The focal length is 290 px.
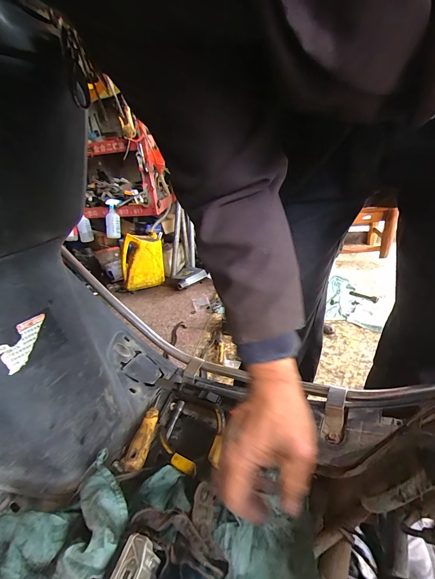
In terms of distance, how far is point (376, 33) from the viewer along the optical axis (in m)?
0.14

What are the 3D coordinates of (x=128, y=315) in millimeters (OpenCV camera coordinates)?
(-185, 54, 601)

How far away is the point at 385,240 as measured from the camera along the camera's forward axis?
1.76 m

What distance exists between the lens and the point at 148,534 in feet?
0.91

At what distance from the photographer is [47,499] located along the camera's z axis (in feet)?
1.17

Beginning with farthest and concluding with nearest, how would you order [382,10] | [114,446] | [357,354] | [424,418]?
[357,354] > [114,446] > [424,418] > [382,10]

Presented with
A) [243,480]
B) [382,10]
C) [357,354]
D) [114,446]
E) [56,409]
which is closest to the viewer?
[382,10]

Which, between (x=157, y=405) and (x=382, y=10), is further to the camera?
(x=157, y=405)

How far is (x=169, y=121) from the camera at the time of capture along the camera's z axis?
257 millimetres

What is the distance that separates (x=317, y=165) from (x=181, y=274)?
1.44 m

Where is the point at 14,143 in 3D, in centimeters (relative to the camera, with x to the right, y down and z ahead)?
(-18.5, -13.3, 26.3)

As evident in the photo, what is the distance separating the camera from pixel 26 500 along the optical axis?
1.148ft

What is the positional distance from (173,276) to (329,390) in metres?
1.41

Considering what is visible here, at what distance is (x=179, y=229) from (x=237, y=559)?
5.361 ft

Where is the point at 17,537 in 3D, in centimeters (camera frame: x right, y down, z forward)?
(-19.2, 23.8, 27.7)

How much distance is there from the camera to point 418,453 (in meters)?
0.34

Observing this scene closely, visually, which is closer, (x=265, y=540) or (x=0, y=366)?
(x=265, y=540)

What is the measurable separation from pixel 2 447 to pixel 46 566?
141 millimetres

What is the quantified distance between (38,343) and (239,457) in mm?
271

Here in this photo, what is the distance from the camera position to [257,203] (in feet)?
0.95

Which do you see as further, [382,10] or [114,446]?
[114,446]

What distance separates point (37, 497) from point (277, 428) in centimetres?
32.5

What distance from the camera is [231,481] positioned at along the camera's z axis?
23.6cm
